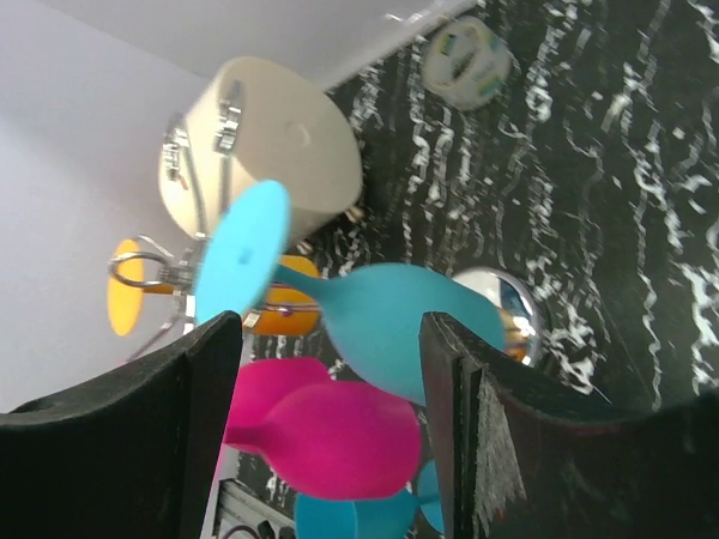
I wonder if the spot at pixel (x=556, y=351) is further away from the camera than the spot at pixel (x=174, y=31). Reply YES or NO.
NO.

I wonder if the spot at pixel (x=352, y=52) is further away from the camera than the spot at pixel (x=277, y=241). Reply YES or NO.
YES.

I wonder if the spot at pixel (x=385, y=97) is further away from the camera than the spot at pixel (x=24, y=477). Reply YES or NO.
YES.

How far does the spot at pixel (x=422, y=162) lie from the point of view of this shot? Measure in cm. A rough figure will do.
63 cm.

